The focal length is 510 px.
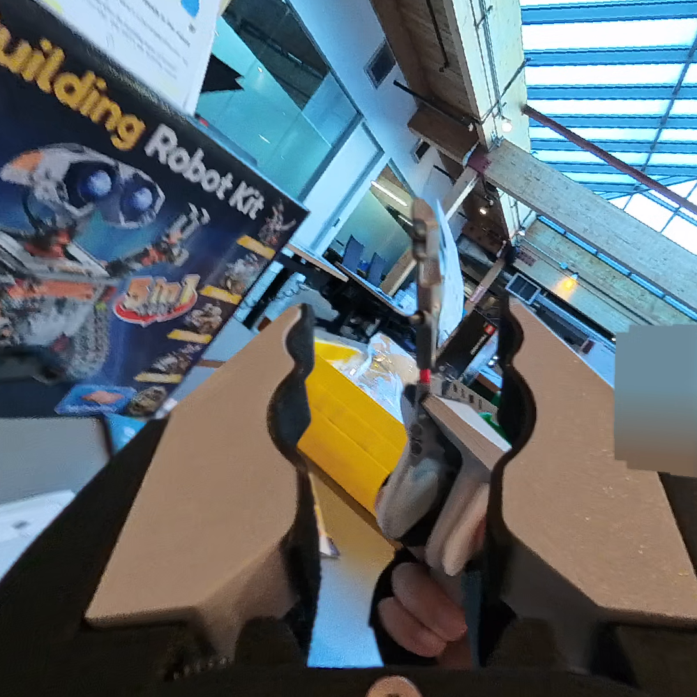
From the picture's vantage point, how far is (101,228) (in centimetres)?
30.9

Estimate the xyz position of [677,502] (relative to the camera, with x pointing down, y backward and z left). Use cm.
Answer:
(2.3, -7.0, -4.9)

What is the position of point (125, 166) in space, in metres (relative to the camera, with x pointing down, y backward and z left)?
(-0.097, -0.295, 0.117)

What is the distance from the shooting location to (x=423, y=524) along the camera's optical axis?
0.238 meters

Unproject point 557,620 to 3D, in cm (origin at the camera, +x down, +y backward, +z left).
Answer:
(3.5, -6.3, -2.7)

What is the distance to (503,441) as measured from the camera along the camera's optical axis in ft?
0.675

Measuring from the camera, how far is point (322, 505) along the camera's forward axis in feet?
1.684

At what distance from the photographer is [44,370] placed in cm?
35.0

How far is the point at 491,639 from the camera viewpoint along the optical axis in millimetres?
193

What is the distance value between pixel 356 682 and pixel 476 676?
1.2cm

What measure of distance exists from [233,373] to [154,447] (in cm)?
2.2

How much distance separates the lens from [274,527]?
7.4 cm

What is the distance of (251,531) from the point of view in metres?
0.074

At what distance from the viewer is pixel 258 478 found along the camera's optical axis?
0.270 ft
